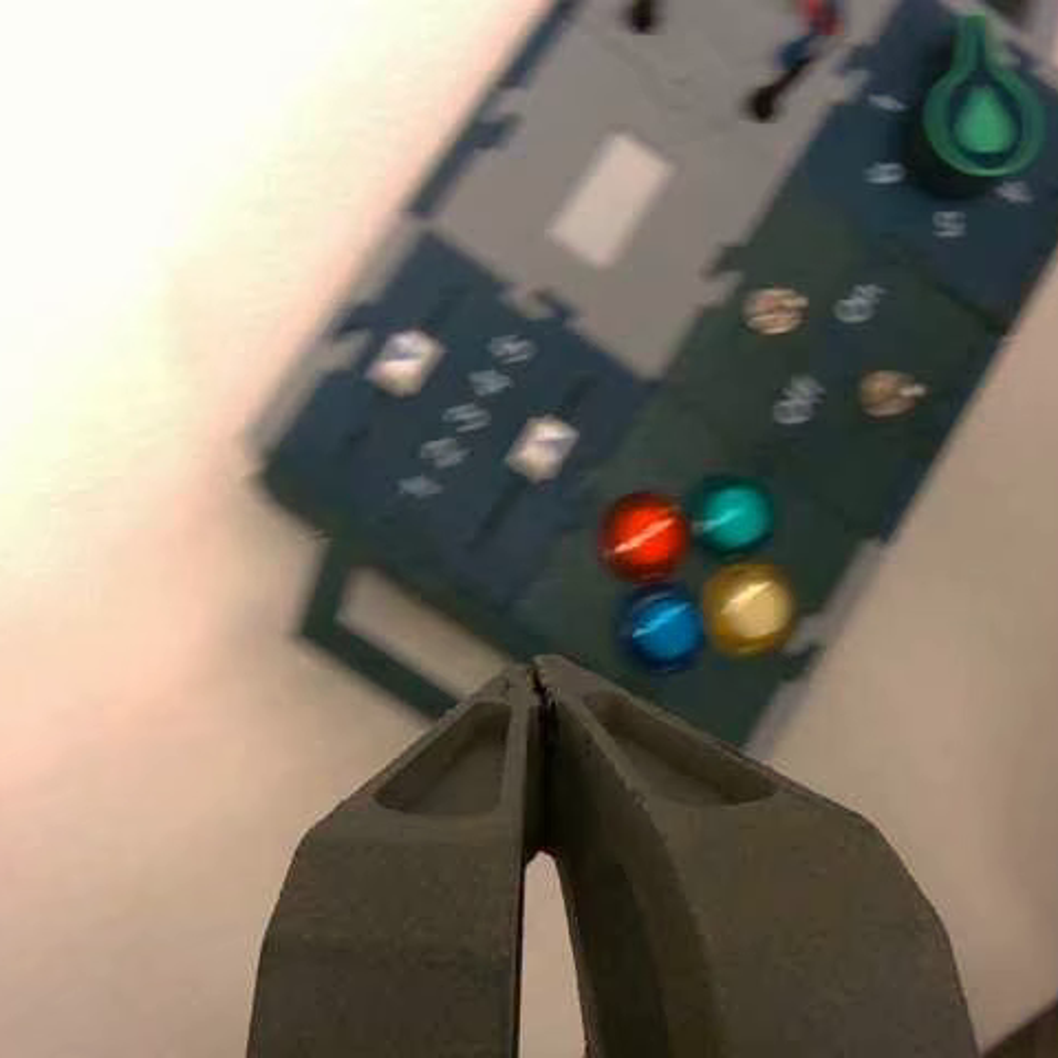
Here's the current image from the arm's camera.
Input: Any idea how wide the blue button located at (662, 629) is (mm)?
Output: Approx. 26 mm
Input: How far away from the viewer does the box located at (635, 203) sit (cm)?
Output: Approx. 34.8 cm
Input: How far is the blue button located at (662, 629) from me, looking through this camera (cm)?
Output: Approx. 32.9 cm
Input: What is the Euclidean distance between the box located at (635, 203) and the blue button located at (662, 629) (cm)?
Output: Approx. 15.5 cm
